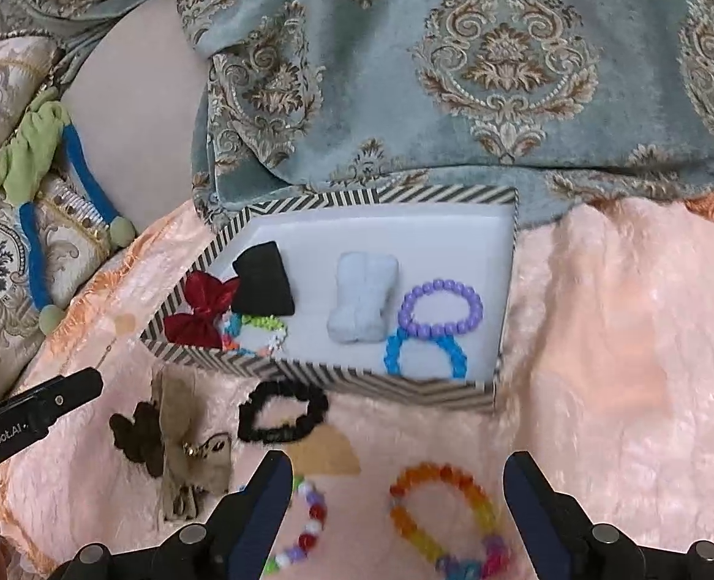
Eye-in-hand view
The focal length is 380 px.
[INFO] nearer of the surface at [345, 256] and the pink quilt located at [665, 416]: The pink quilt located at [665, 416].
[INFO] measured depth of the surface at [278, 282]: 13.2 inches.
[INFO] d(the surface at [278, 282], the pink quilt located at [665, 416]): 12.5 inches.
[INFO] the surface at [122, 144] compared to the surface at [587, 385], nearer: The surface at [587, 385].
